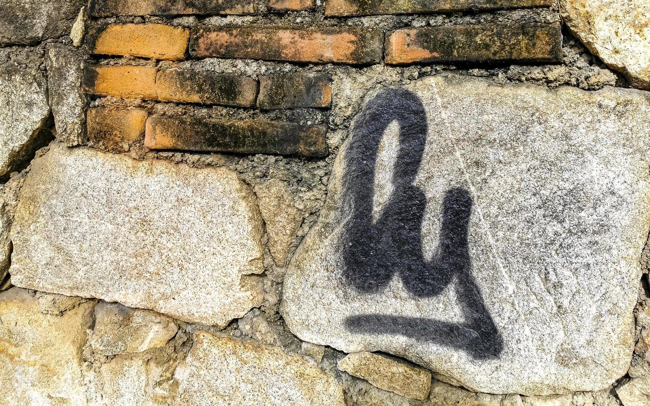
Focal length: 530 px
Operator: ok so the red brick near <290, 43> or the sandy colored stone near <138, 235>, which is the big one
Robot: the sandy colored stone
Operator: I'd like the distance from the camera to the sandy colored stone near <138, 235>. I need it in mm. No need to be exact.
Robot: 664mm
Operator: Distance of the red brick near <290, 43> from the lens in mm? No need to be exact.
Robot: 603mm
